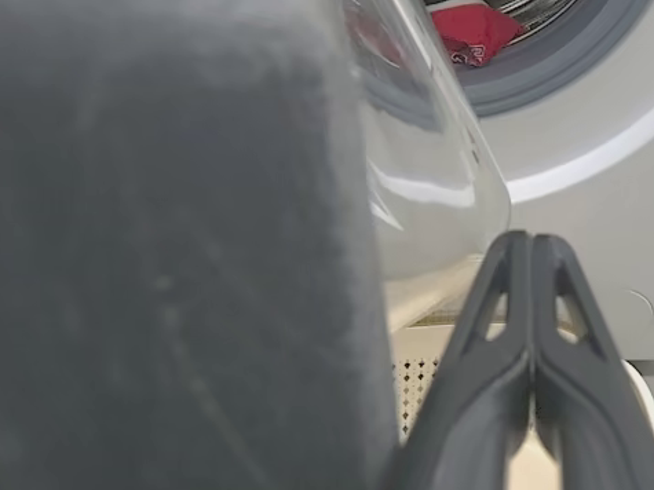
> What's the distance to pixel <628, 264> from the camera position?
Depth: 22.0in.
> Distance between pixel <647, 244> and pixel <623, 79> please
Best guess: 6.5in.
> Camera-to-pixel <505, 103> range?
It's 18.9in away.
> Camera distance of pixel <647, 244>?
It's roughly 21.2in from the lens.
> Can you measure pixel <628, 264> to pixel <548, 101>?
Roughly 7.3in in a straight line.
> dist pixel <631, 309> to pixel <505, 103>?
About 10.1in.
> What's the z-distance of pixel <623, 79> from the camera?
Depth: 17.7in.
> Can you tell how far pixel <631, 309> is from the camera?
Roughly 23.5in from the viewpoint.
